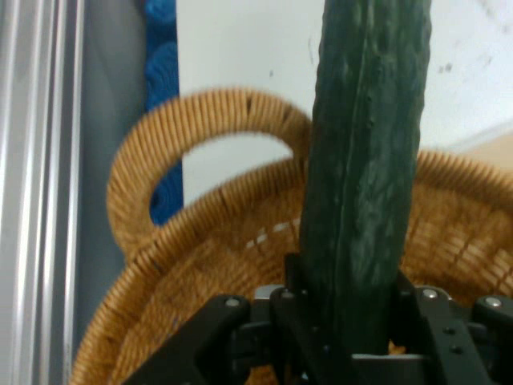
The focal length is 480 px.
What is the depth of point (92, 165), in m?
0.461
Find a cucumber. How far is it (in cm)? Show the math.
Pixel: (374, 42)
Endpoints: (309, 168), (412, 178)
Size in pixels = √((412 − 309)² + (178 − 168)²) = 103 px
Physical size ≈ 3.0 cm
Distance from the camera = focal length × physical size / size in pixels = 480 × 3.0 / 103 = 14.0 cm
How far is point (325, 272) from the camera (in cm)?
14.3
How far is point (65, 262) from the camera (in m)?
0.398
